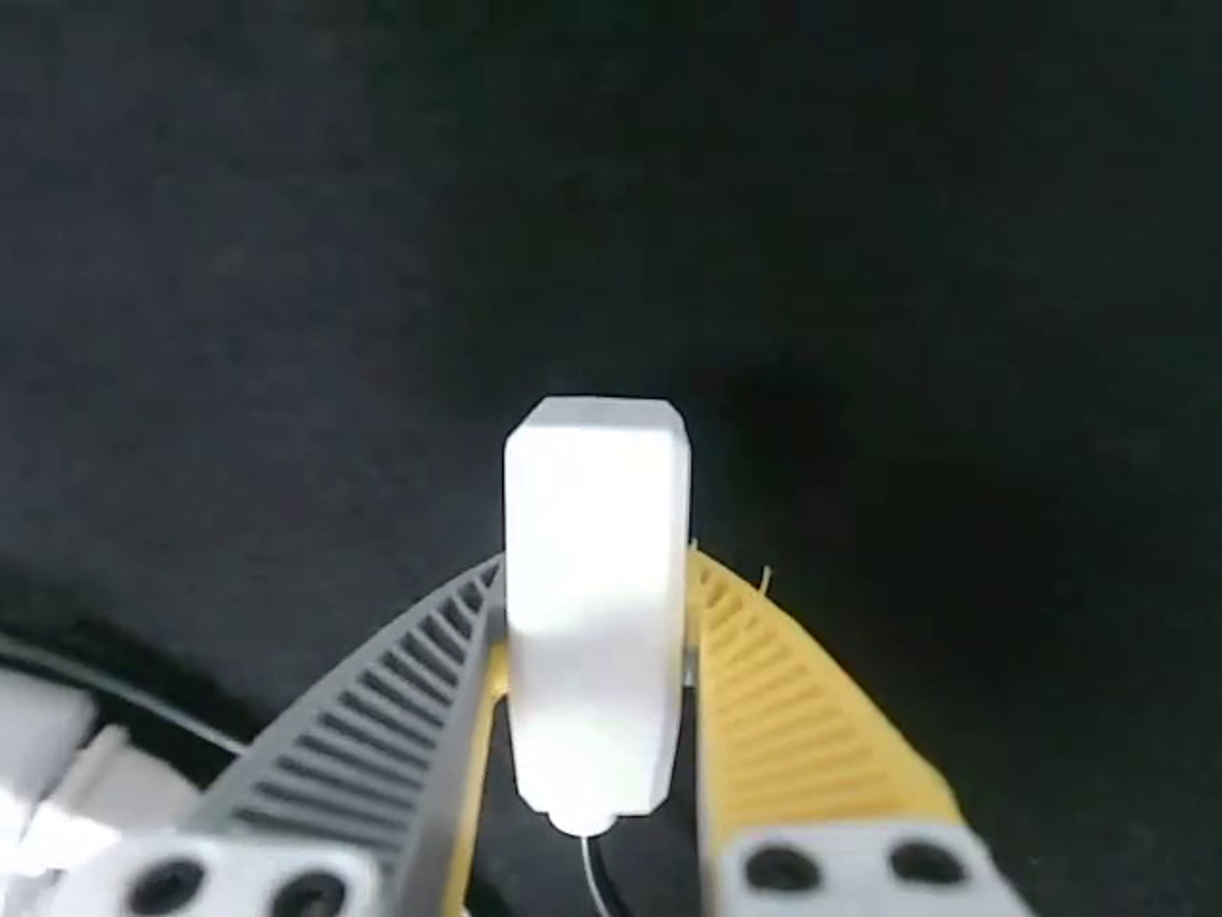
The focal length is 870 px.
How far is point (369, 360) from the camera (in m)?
0.132
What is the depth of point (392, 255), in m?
0.127
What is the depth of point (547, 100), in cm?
12.0
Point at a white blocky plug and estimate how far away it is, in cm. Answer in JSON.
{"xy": [594, 505], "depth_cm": 10.3}
